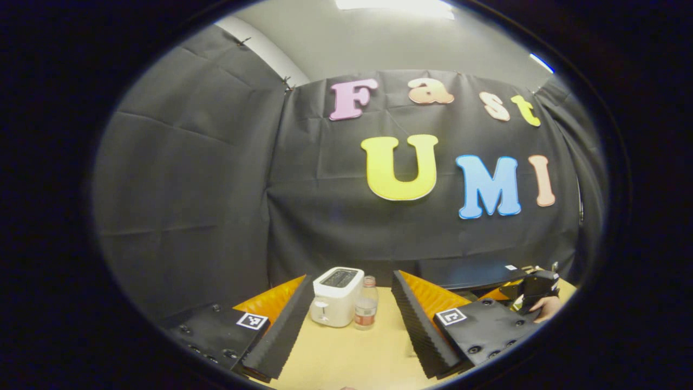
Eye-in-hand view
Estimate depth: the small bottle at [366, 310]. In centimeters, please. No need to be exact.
40 cm
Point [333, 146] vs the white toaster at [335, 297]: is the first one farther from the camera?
yes
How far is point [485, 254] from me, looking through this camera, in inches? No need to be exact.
22 in
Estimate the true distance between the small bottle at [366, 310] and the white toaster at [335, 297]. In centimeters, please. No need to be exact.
10 cm
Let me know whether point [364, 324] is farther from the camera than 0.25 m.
yes
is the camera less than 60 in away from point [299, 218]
yes
